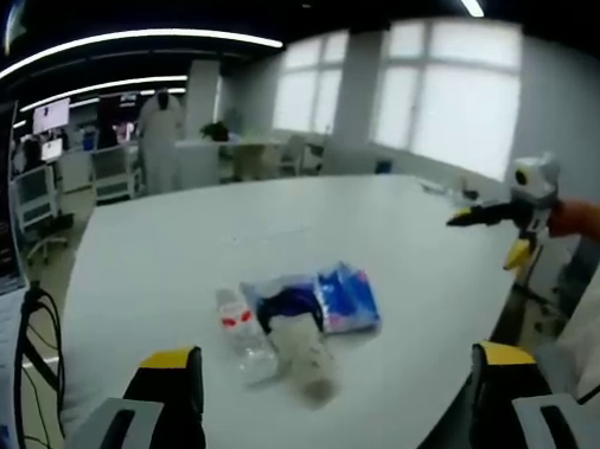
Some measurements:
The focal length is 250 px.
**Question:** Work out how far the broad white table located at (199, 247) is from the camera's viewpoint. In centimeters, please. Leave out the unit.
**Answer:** 61.7

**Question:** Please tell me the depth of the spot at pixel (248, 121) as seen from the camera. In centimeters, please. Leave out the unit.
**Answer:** 524.2

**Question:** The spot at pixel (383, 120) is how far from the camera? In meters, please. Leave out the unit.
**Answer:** 2.762

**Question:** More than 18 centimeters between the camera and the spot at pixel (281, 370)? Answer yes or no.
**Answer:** Yes

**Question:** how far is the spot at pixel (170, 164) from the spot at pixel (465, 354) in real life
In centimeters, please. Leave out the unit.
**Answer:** 292.4

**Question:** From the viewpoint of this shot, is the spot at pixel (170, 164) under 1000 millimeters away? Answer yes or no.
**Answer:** No

